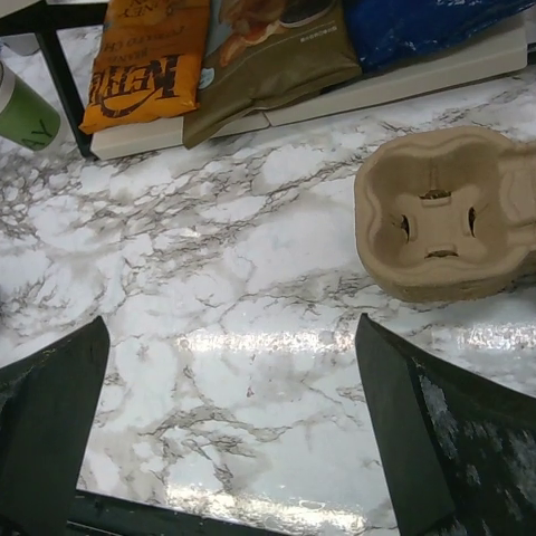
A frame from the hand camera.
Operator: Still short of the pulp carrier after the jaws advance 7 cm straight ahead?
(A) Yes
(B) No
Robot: (A)
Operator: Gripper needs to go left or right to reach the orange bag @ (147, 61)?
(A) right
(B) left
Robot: (B)
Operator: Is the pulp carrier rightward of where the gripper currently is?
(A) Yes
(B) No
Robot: (A)
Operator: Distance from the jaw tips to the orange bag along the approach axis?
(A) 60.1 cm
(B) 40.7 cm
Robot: (B)
